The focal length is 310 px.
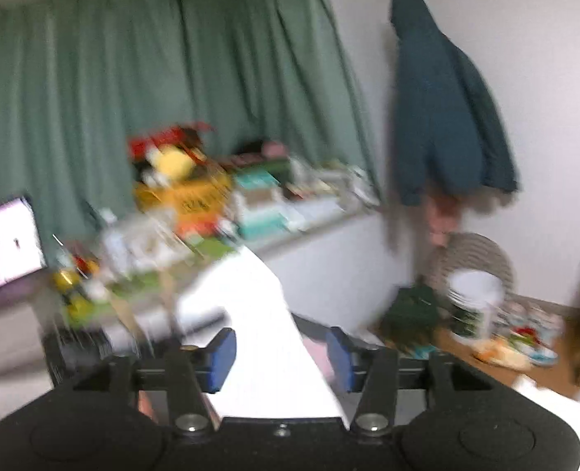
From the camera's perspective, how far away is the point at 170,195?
41.58 inches

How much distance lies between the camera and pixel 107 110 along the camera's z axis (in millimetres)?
1046

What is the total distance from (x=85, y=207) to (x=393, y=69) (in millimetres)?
1602

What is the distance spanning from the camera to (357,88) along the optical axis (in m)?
1.15

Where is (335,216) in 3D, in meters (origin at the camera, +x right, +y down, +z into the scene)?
(0.171, -0.070, 1.142)

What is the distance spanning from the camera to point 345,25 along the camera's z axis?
3.646 ft

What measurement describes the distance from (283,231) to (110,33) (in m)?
1.18

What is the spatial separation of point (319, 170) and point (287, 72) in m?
0.49

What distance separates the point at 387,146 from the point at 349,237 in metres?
0.51

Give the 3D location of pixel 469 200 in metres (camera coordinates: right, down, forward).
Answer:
(0.918, -0.199, 1.378)

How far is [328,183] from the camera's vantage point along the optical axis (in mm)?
1253

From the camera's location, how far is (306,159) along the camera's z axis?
1.43m

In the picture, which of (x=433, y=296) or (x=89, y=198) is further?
(x=433, y=296)

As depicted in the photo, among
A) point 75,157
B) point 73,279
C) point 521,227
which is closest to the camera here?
point 73,279

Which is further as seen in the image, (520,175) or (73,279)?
(520,175)

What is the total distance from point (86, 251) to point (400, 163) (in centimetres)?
119.8

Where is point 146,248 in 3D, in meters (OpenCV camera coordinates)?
(-0.420, 0.031, 0.827)

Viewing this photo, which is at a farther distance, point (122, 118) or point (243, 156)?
point (243, 156)

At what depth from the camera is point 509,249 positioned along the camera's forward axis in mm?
1273

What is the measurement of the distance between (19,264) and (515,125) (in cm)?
187.2

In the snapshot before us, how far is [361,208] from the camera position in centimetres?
122.8

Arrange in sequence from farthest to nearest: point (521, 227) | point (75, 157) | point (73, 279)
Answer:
point (521, 227) > point (75, 157) > point (73, 279)

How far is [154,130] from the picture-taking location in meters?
1.22
